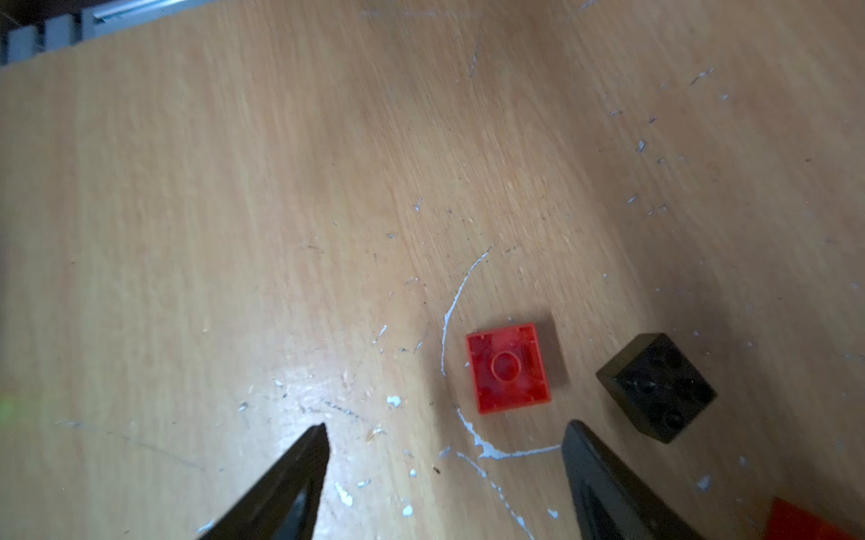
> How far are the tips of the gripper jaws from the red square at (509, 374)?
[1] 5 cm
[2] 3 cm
[1] 5 cm
